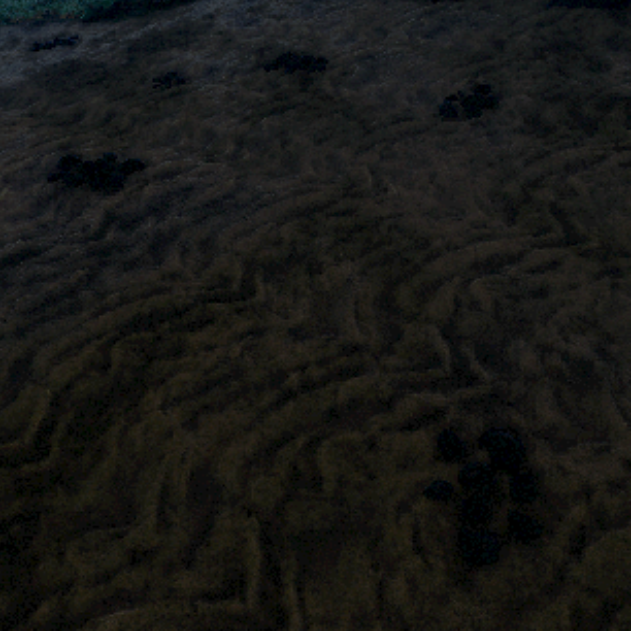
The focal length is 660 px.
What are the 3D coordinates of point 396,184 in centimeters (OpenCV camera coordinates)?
(59, -94, 474)

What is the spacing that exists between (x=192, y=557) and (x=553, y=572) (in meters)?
1.31

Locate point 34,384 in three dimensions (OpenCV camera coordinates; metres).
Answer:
(-1.43, 0.35, 3.40)

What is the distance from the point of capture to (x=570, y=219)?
410 cm

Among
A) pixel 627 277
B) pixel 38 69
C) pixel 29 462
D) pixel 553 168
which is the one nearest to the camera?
pixel 29 462

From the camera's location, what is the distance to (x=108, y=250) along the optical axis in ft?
14.6

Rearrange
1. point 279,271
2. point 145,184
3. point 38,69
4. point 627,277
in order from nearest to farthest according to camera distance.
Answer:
point 627,277, point 279,271, point 145,184, point 38,69

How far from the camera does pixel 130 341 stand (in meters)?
3.62

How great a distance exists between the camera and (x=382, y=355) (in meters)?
3.30

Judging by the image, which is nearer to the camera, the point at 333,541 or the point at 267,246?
the point at 333,541

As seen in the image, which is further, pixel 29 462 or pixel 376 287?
pixel 376 287

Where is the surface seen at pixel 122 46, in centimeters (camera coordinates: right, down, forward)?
(-257, -361, 890)

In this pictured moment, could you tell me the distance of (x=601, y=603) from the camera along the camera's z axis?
86.0 inches

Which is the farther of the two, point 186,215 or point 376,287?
point 186,215

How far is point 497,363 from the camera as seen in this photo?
124 inches

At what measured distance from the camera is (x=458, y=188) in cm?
457

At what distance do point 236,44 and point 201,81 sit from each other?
125 centimetres

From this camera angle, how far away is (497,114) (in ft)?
17.8

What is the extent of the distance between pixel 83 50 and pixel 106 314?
654cm

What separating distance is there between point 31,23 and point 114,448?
10747mm

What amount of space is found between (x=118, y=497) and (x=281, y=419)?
0.76 metres

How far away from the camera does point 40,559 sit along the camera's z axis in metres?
2.55

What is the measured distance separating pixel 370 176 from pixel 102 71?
4754mm
